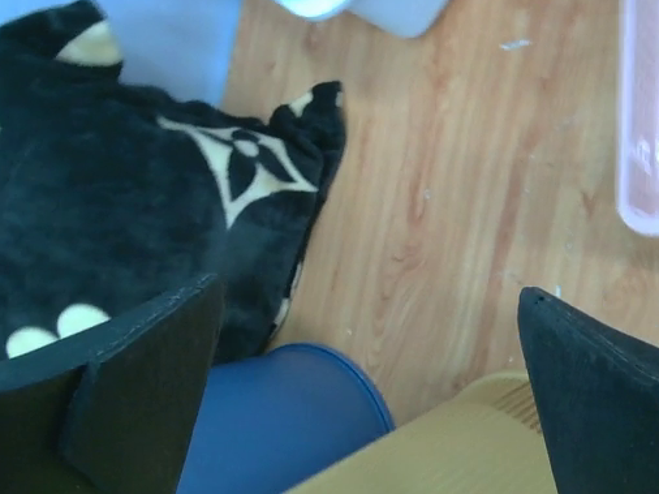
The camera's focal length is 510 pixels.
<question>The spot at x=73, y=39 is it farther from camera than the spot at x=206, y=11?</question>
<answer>no</answer>
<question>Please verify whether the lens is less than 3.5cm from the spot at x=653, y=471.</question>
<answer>no</answer>
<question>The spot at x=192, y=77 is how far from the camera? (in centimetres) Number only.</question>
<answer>69.1</answer>
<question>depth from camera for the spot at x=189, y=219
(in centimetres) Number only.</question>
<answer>48.4</answer>
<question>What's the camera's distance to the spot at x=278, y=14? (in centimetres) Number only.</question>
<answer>64.2</answer>
